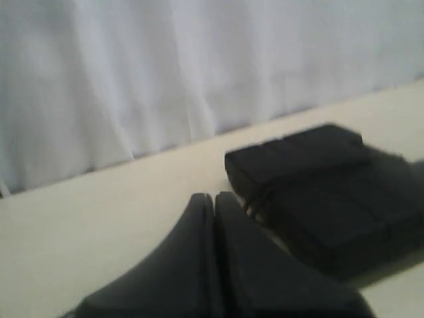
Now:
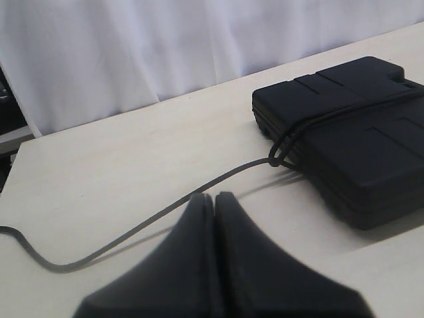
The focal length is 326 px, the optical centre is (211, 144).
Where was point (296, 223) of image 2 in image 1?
hidden
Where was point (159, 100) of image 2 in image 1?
[134, 157]
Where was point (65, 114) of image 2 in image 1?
[37, 173]
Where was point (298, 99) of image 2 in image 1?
[266, 161]
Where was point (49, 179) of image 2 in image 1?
[14, 241]
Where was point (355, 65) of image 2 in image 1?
[318, 130]
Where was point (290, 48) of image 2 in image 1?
[260, 111]
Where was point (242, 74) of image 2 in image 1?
[215, 134]
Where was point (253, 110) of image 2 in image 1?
[226, 170]
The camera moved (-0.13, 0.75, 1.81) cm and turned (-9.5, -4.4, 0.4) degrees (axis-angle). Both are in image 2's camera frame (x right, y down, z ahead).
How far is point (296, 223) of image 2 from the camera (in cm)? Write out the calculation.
Same point in image 1: hidden, so can't triangulate
Depth: about 34.5 cm
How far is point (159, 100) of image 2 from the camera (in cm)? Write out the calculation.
Same point in image 1: (134, 157)
Lens distortion: small
Corrected for the turn = (134, 157) rotated by (9.5, 4.4, -0.4) degrees = (160, 103)
Shift in y = 103 - 100 = 3 px, too small to triangulate
Depth: about 67.4 cm
